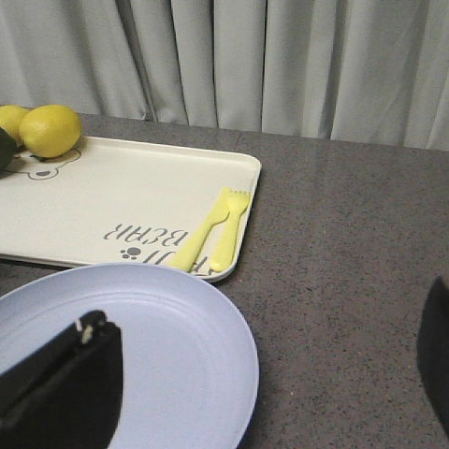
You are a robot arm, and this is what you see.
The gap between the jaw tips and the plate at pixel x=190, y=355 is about 26.3cm.
